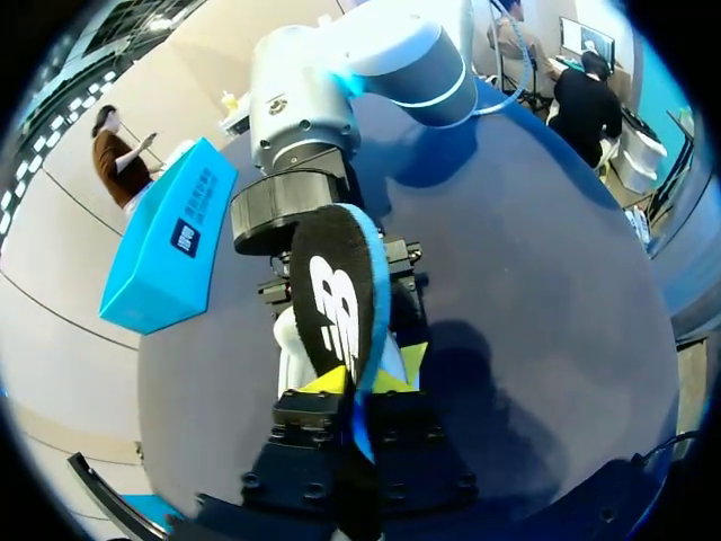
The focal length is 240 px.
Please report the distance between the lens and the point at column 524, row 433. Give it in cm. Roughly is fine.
13 cm
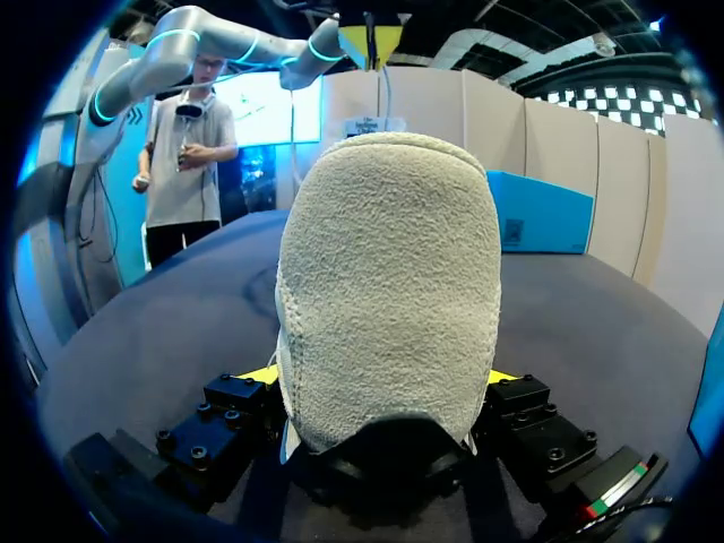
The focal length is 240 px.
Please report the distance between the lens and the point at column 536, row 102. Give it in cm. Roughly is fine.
143 cm
